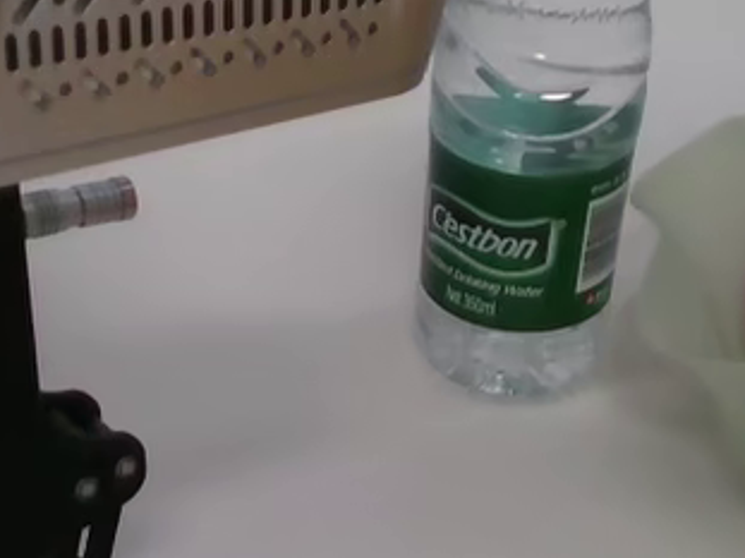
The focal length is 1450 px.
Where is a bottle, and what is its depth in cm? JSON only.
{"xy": [542, 61], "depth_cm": 38.8}
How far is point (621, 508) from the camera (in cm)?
41.6
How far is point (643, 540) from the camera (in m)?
0.405
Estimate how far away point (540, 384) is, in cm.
44.8
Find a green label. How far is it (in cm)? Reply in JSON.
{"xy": [521, 247], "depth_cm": 41.5}
